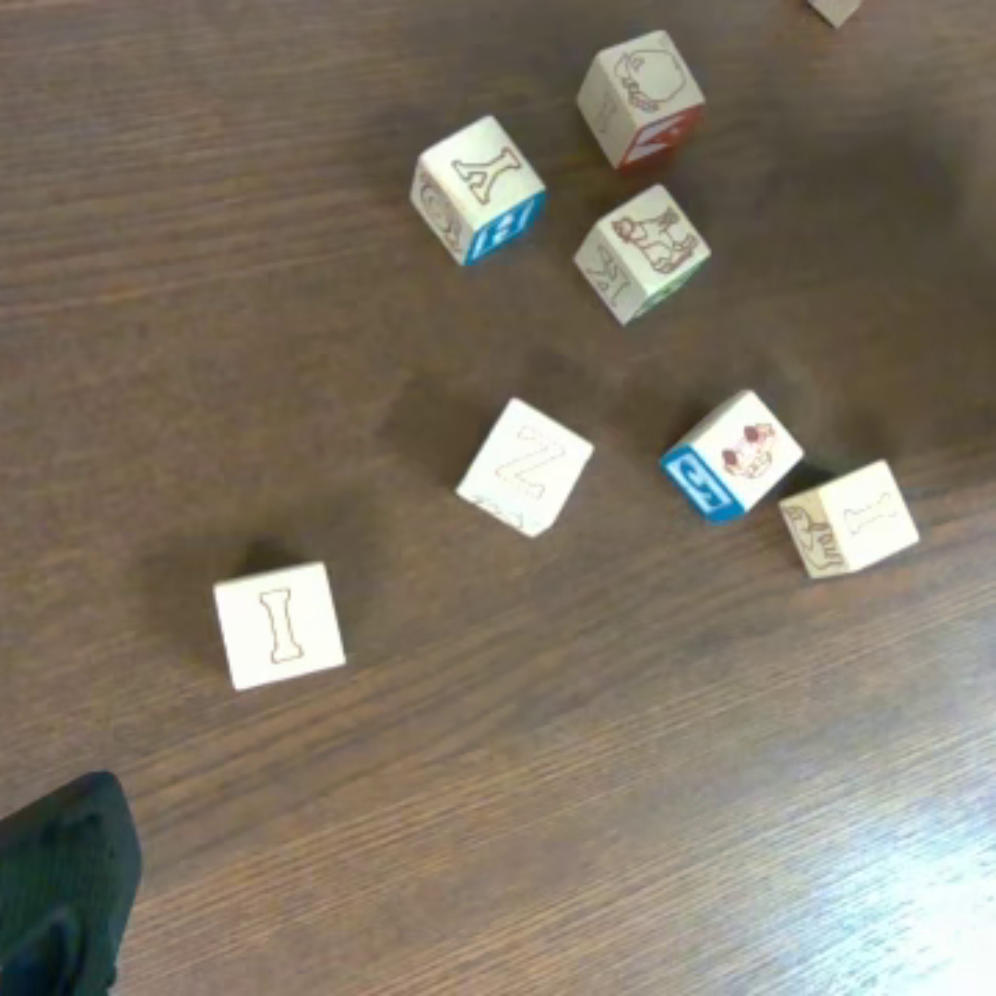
- Treated as a south-up map, would the bone-picture block near [643, 253] lie to the south of the plain-topped block near [850, 524]?
A: no
B: yes
- B
- Picture a shutter sliding up over the image from the bottom. Which gets covered first: the bone-picture block near [643, 253] or the plain-topped block near [850, 524]?
A: the plain-topped block
B: the bone-picture block
- A
- If a robot correctly reported which side of the bone-picture block near [643, 253] the plain-topped block near [850, 524] is on, what did it report, right or left?
A: left
B: right
- B
- If I drag the plain-topped block near [850, 524] straight away from the bone-picture block near [643, 253], which way does it move in the image, right or left?
A: right
B: left
- A
